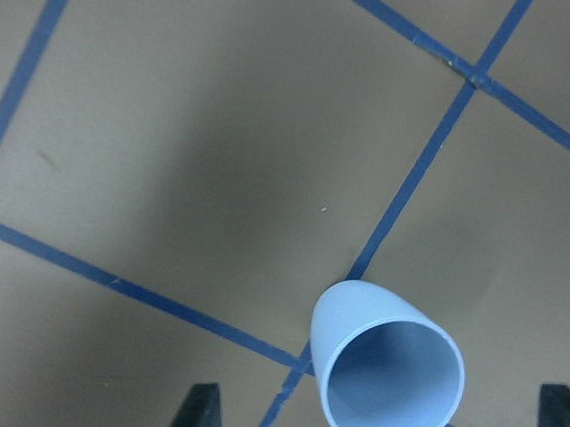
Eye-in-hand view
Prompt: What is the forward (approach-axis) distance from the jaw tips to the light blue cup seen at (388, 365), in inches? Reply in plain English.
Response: The light blue cup seen at (388, 365) is 7.5 inches ahead.

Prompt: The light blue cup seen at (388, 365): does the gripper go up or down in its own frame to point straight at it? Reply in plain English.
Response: In gripper coordinates, the vertical direction toward the light blue cup seen at (388, 365) is down.

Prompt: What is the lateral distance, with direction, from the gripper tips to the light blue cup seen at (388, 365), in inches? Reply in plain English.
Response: Estimate: 0.9 inches right.

